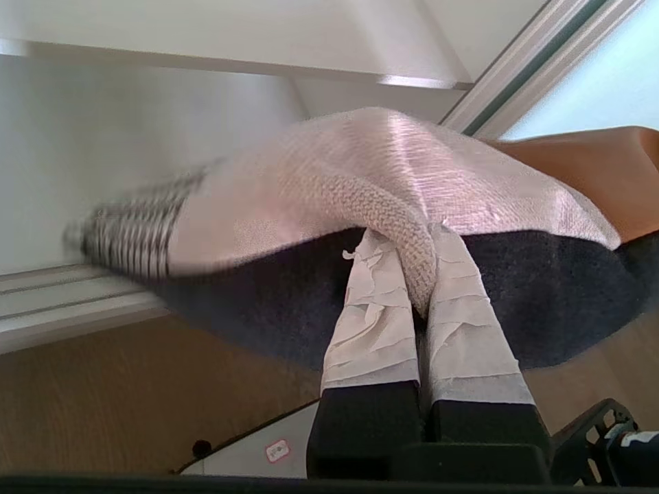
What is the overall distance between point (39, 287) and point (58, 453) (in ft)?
0.837

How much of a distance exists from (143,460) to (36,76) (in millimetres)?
737

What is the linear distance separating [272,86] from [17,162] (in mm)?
559

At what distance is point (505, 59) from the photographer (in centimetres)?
61.0

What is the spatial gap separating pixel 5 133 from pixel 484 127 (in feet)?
2.705

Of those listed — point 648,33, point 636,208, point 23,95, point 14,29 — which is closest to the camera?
point 636,208

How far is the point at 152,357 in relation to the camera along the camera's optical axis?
82.0 cm

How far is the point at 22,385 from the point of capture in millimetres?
721

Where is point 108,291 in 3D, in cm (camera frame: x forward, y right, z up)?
(76.8, -36.2, -7.5)

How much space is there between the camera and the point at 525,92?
0.635 m

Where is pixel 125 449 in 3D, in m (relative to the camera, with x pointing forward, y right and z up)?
(0.731, -0.322, -0.324)

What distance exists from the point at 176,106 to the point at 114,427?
66.3cm

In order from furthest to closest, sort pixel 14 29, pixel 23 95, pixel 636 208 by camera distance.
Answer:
pixel 23 95 → pixel 14 29 → pixel 636 208

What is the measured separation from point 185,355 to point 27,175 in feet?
1.355

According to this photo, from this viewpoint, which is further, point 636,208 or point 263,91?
point 263,91

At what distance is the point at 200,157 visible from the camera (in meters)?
0.980

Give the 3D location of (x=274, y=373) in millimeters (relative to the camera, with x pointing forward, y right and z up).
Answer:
(898, -106, -253)

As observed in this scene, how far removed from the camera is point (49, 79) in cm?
90.8

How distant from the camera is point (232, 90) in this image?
1.101 m

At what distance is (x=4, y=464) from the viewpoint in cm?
66.1

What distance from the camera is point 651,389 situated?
147.0 centimetres

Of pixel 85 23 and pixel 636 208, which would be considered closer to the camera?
pixel 636 208

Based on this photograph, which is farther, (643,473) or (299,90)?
(299,90)
